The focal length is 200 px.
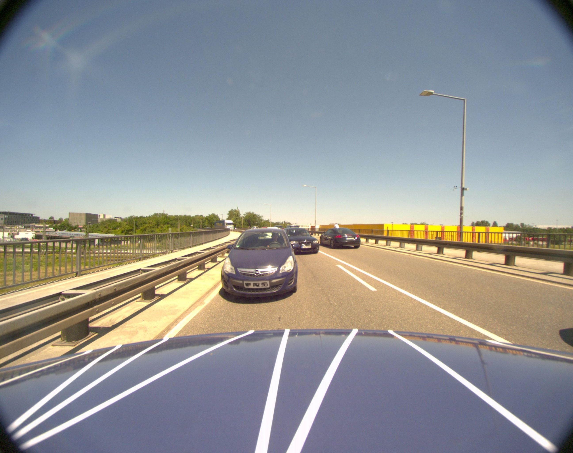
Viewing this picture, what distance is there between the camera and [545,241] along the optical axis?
24.7 ft

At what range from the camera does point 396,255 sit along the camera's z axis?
34.5ft

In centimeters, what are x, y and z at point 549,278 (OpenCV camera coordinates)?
(718, 135, 551)

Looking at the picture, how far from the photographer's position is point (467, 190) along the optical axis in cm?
1100

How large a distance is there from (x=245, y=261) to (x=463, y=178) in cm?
1320

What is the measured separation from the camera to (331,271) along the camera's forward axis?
281 inches

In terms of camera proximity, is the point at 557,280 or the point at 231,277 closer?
the point at 231,277

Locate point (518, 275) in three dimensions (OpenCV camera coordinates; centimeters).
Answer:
(673, 137, 586)

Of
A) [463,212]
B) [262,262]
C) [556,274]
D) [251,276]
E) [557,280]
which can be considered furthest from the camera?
[463,212]

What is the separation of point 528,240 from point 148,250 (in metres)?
15.2

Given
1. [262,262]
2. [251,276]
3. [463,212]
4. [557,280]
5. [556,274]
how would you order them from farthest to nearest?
[463,212], [556,274], [557,280], [262,262], [251,276]

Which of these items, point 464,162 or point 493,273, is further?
point 464,162

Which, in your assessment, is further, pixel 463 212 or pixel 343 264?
pixel 463 212

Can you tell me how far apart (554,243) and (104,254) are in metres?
15.4

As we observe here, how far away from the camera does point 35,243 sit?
79894 millimetres

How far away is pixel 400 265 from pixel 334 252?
13.9 feet

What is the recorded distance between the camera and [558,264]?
514 centimetres

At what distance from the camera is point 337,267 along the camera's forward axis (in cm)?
787

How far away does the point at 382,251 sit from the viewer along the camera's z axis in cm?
1187

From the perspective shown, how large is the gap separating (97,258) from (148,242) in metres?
2.31

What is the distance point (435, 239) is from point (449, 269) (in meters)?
6.39

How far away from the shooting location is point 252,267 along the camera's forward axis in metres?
4.12

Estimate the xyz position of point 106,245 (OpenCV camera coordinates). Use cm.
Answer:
(-543, 51, 602)
